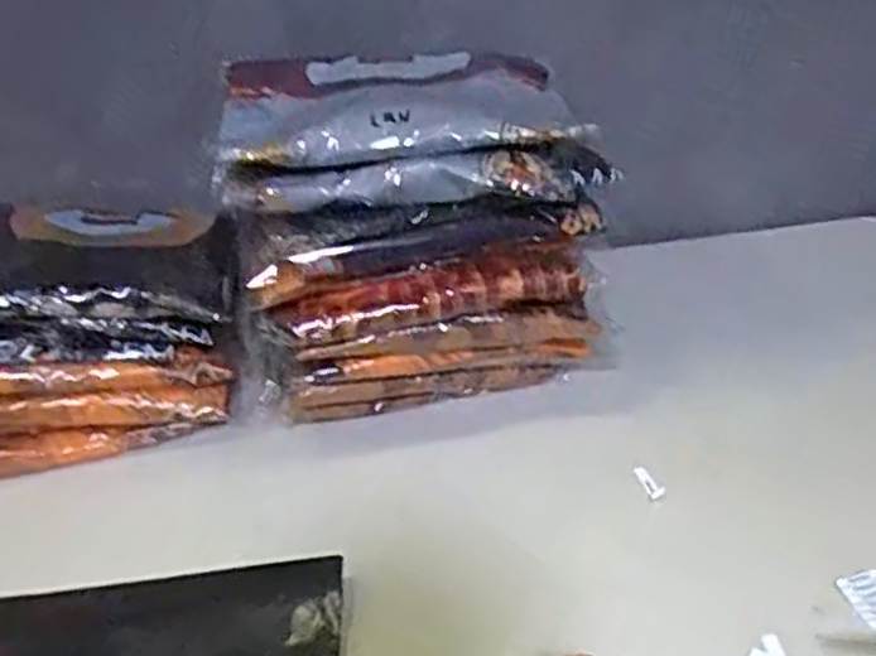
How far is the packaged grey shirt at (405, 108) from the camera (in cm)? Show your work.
Edge pixels: (219, 141), (594, 124)
Actual size ~ 25.6 cm
Apparent size = sqrt((594 - 219)**2 + (141 - 124)**2) = 375 px
Focal length ~ 850 px
Depth = focal length * actual size / apparent size = 850 * 25.6 / 375 = 58.0 cm
